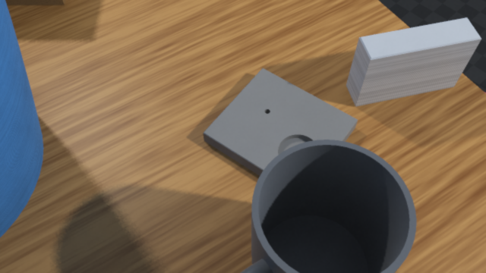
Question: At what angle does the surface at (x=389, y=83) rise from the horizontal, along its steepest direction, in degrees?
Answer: about 90 degrees

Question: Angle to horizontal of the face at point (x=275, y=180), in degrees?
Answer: about 90 degrees

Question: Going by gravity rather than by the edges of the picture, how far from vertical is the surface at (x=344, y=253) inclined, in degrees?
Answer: about 90 degrees

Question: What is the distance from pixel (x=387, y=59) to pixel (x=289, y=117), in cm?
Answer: about 8 cm

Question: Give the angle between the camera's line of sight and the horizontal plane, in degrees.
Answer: about 57 degrees

